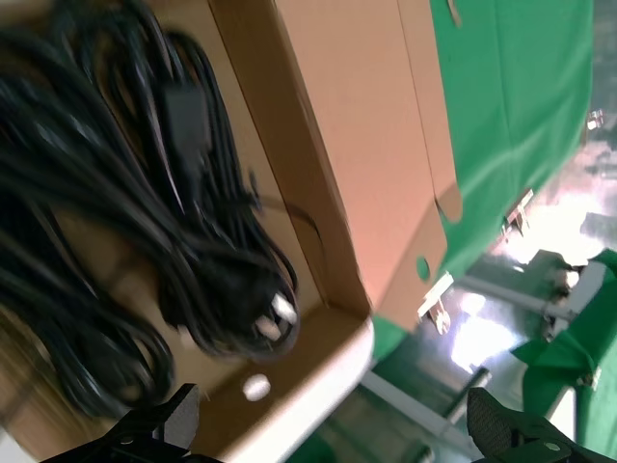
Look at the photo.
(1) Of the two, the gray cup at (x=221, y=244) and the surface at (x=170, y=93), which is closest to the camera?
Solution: This photo doesn't show any gray cup.
(2) The surface at (x=360, y=406): more than 3000 mm from the lens or not? True or false?
Solution: false
(3) Point to any box wall, then give the depth in millimeters.
Solution: (x=290, y=387), 258 mm
